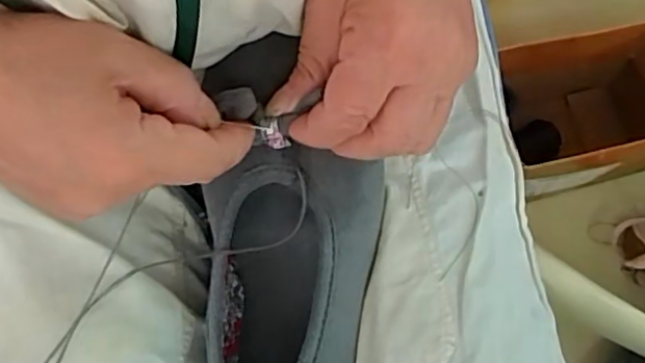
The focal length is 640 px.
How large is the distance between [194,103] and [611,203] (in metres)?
0.71

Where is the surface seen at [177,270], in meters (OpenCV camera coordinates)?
(-0.080, 0.050, 0.354)

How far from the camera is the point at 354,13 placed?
10.31 inches

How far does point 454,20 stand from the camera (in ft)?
0.88

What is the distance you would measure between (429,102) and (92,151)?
136 millimetres

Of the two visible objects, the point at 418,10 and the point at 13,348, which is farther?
the point at 13,348

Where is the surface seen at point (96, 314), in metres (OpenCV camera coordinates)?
(-0.114, 0.067, 0.321)

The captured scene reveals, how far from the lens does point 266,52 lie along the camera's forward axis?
31.9 centimetres

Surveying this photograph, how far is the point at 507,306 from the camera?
333 millimetres

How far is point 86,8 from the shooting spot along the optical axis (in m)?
0.26

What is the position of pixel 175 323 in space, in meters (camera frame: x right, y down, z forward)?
(-0.076, 0.074, 0.330)

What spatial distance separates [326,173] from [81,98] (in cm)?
12.5

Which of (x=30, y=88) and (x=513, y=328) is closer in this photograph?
(x=30, y=88)

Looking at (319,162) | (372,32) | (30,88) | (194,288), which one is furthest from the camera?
(194,288)

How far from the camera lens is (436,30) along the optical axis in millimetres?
261

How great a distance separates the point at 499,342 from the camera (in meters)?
0.32

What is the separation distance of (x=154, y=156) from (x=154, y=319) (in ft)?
0.37

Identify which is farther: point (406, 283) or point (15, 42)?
point (406, 283)

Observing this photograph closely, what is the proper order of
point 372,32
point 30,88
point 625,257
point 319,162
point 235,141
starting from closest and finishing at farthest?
point 30,88 → point 372,32 → point 235,141 → point 319,162 → point 625,257

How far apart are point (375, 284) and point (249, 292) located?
2.92 inches

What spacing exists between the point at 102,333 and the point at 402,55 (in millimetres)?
199

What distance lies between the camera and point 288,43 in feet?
1.05

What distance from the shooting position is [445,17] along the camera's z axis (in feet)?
0.87
